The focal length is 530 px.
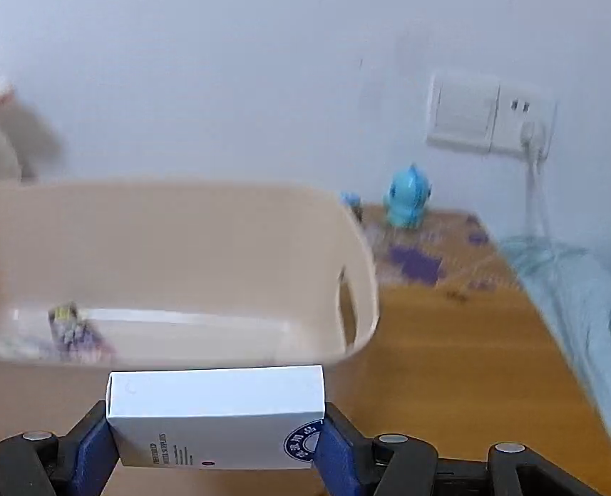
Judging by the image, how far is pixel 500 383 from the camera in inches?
15.05

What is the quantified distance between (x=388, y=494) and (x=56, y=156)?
664mm

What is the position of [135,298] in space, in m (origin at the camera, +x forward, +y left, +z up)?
(0.402, 0.133, -0.039)

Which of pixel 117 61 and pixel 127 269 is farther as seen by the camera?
pixel 117 61

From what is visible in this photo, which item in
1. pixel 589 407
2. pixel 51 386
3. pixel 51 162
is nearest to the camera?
pixel 51 386

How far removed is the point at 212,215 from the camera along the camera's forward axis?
381mm

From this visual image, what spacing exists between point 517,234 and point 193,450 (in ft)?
2.204

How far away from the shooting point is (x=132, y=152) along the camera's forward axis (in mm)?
635

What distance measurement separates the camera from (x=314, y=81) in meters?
0.609

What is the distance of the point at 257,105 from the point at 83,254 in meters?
0.314

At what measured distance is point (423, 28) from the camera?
58.3cm

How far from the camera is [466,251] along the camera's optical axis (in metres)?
0.579

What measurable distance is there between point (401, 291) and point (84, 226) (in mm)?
286

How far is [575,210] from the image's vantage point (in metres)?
0.693

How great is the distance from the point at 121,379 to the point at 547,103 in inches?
25.82

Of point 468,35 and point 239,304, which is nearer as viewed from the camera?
point 239,304

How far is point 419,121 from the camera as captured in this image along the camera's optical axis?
63.4cm

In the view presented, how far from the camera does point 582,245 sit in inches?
28.15

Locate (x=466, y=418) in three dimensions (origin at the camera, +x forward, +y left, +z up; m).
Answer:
(0.345, -0.115, -0.115)

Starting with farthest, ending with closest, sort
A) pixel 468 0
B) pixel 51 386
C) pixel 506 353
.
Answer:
pixel 468 0 → pixel 506 353 → pixel 51 386

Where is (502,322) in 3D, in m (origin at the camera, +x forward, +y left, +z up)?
(0.458, -0.181, -0.064)

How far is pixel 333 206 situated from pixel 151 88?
35.4 cm

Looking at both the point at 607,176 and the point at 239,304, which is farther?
the point at 607,176
